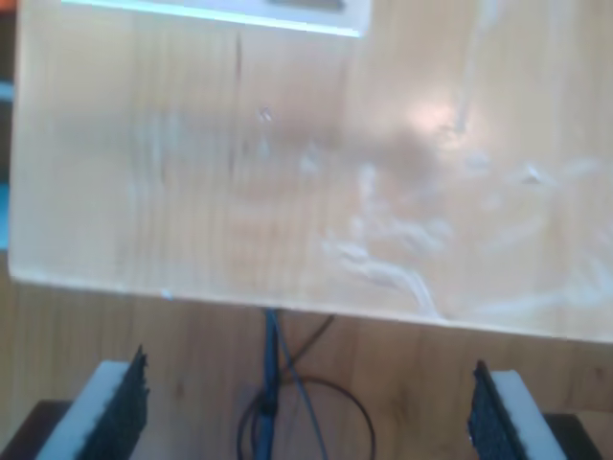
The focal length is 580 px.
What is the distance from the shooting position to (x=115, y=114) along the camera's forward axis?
0.230m

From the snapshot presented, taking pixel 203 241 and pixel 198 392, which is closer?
pixel 203 241

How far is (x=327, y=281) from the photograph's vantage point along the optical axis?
24.2cm

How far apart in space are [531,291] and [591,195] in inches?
1.82

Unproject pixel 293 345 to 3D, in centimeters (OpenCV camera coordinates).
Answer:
(-3.4, 20.1, 99.6)

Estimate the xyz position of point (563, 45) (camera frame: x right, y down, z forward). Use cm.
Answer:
(9.8, -7.2, 23.1)

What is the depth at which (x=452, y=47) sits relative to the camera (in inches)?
9.02

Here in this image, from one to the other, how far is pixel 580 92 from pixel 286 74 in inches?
4.61

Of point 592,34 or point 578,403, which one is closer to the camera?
point 592,34

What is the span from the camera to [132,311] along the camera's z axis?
3.243 feet

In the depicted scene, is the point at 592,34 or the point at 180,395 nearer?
the point at 592,34

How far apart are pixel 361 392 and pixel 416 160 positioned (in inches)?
32.92

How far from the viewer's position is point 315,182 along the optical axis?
23.6 cm

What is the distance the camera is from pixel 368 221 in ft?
0.783

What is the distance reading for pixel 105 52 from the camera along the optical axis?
0.741ft

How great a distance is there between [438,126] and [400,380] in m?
0.836

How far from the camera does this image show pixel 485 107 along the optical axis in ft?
0.766

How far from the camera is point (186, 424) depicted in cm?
102.1

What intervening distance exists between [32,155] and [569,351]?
0.975 meters

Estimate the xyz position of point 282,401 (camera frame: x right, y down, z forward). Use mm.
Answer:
(-55, 300, 1013)

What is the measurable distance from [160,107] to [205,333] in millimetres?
806
